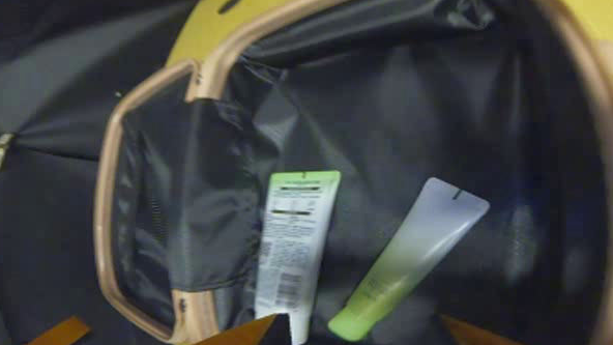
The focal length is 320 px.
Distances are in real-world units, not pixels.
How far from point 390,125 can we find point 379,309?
0.131m

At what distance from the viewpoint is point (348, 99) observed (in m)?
0.218

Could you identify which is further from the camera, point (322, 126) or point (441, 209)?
point (322, 126)

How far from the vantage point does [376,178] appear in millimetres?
194

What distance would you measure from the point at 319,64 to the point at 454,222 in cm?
16.9

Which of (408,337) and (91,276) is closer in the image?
(408,337)

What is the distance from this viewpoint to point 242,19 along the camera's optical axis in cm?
37.4

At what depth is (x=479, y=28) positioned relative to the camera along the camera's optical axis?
16.5 cm

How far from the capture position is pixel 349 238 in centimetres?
19.5

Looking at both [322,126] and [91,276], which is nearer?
[322,126]

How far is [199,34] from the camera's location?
1.466ft

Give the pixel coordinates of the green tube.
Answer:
(410, 257)

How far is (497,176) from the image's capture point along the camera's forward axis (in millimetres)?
152

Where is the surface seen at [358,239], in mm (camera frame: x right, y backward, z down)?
(33, -192, 48)

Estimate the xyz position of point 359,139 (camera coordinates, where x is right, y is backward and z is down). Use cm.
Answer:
(3.5, -20.6, -2.5)

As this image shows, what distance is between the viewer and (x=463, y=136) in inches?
6.65

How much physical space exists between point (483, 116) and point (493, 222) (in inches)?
2.84

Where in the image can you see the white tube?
(295, 251)

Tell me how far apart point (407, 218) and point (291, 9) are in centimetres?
18.2
